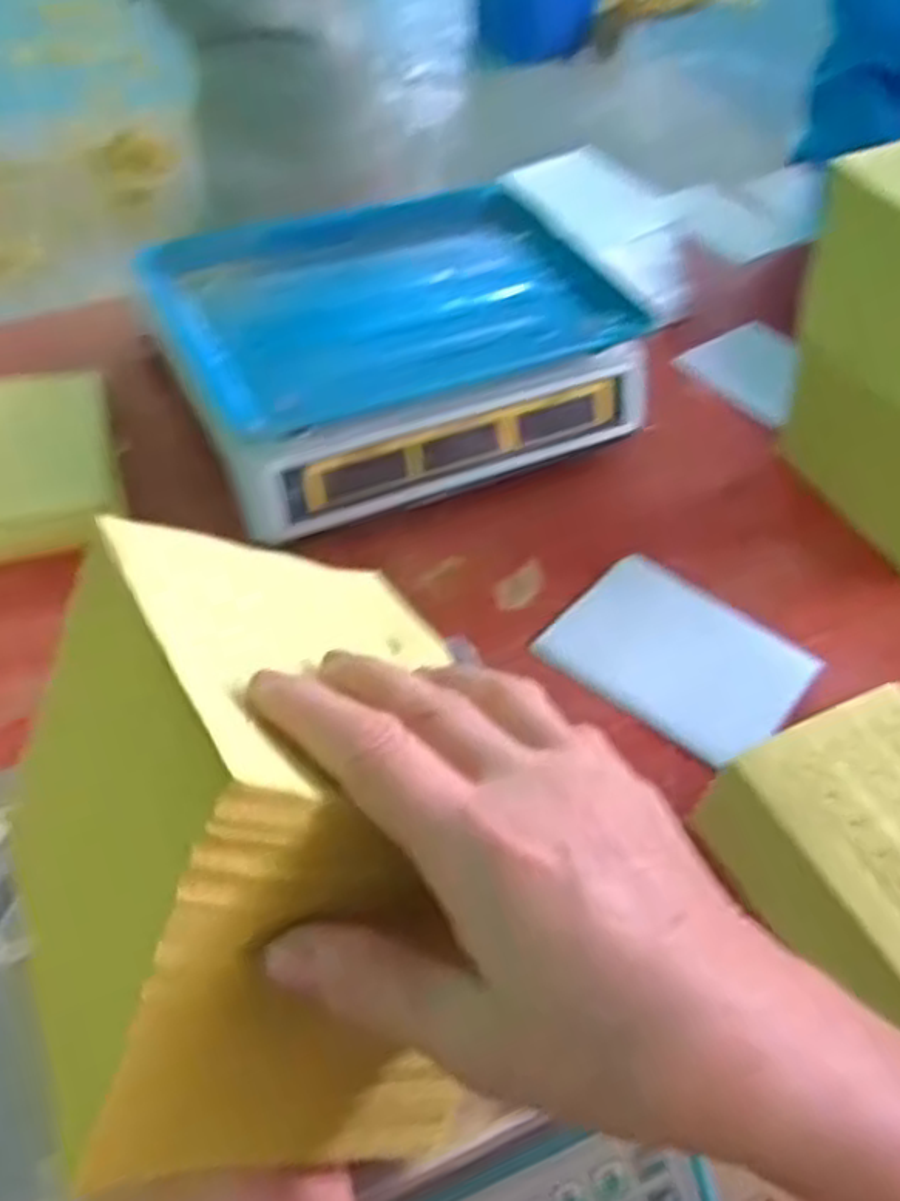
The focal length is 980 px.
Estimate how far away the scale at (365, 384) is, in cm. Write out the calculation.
Endpoints: (208, 441), (649, 313)
Actual size ≈ 35.7 cm
Apparent size = √((649 - 208)² + (441 - 313)²) = 459 px
Depth = focal length · actual size / apparent size = 980 · 35.7 / 459 = 76.2 cm
